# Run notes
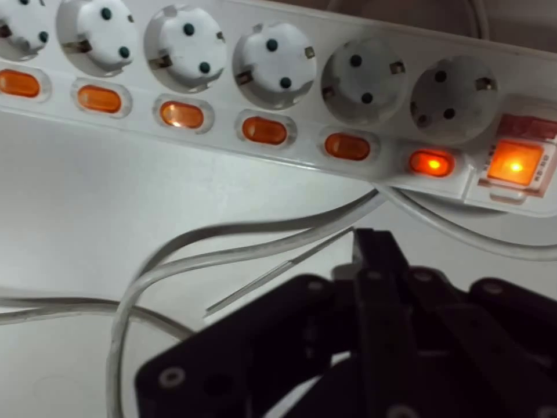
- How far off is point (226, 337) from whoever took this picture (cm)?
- 9.8 cm.
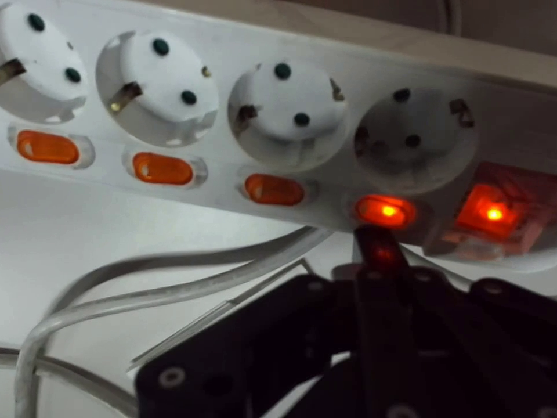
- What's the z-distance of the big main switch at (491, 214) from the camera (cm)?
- 14.1 cm.
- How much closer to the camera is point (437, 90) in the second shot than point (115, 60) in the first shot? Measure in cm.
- 10.0 cm.
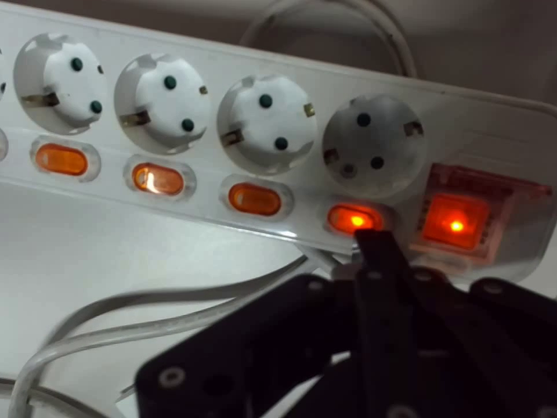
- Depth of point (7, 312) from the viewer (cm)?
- 26.0 cm.
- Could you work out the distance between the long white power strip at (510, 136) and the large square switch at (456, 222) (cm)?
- 3.8 cm.
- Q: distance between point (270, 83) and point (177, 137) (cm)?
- 4.8 cm.
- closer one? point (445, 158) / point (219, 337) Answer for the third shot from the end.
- Point (219, 337).
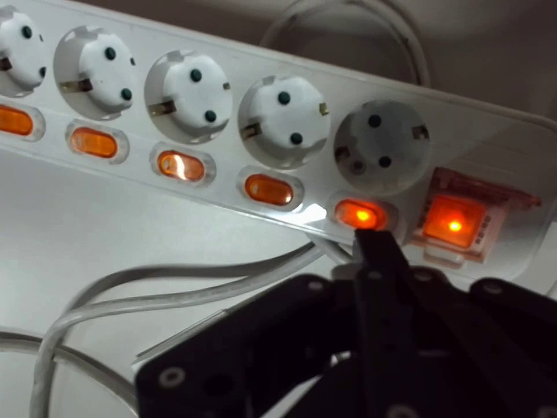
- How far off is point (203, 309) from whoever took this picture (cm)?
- 27.2 cm.
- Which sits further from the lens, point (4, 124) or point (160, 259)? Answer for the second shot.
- Point (160, 259).
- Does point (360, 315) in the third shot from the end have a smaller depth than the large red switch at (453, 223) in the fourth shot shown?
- Yep.
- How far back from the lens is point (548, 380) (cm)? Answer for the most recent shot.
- 7.5 cm.
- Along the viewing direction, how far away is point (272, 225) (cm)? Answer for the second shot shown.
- 21.7 cm.
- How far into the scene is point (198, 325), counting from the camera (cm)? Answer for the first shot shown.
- 31.8 cm.
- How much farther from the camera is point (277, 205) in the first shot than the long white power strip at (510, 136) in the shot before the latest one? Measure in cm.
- 12.1 cm.
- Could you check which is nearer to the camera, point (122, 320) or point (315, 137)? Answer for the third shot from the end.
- Point (315, 137).
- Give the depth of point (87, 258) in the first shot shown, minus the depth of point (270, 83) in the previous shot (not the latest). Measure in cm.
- 12.9 cm.
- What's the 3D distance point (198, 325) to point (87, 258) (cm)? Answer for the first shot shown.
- 9.2 cm.
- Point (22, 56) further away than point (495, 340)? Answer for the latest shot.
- Yep.
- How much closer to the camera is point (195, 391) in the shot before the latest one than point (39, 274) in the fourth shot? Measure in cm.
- 19.7 cm.
